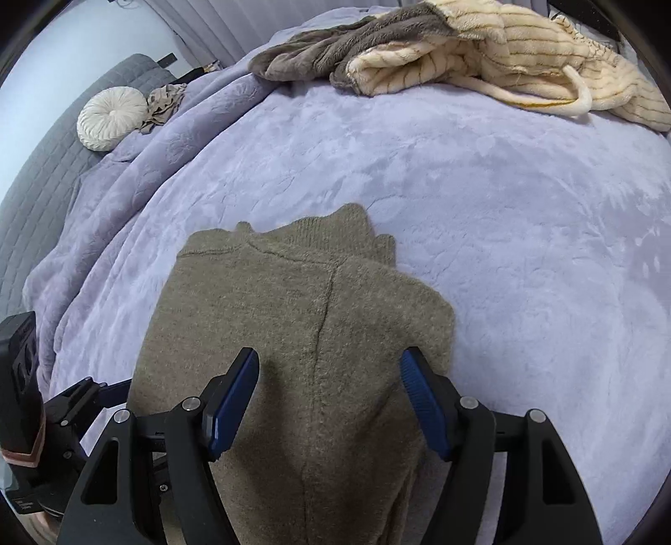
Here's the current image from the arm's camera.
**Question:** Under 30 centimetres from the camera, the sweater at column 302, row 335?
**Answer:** Yes

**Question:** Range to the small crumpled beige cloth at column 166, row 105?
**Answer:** 68.0 centimetres

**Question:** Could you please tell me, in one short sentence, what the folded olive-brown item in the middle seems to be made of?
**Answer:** It seems to be made of a soft knitted fabric.

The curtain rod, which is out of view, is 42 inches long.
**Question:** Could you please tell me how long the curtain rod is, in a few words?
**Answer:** 42 inches long

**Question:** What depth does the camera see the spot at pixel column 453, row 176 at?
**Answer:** 14.6 centimetres

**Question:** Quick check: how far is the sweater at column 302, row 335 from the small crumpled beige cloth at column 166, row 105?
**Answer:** 111.7 centimetres

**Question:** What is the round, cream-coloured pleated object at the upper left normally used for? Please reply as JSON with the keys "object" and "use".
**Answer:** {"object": "round pleated cushion", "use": "resting or leaning on for comfort, and decoration"}

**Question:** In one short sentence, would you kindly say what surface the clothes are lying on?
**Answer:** They are lying on a bed with a soft lavender cover.

